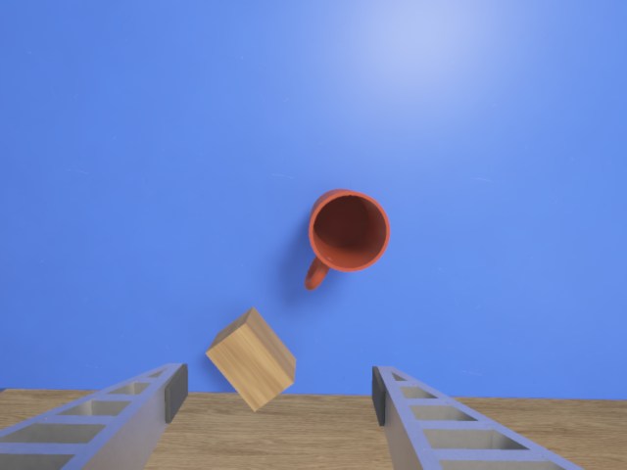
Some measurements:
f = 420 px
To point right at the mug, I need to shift 0.043 m to the right and 0.010 m up.
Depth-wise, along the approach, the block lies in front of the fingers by 0.280 m.
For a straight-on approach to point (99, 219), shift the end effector 0.223 m to the left and 0.026 m up.
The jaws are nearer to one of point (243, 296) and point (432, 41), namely point (243, 296).
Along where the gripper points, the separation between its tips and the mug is 0.331 m.
